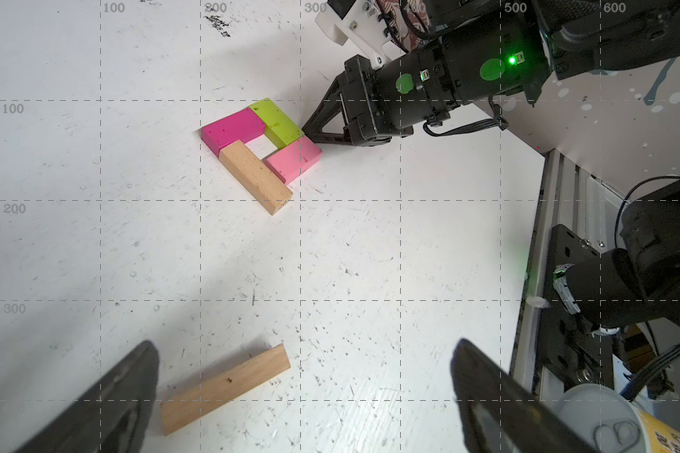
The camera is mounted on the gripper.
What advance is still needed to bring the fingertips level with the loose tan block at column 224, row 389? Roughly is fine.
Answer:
0.04 metres
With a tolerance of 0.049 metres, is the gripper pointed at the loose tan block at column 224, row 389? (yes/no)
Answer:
no
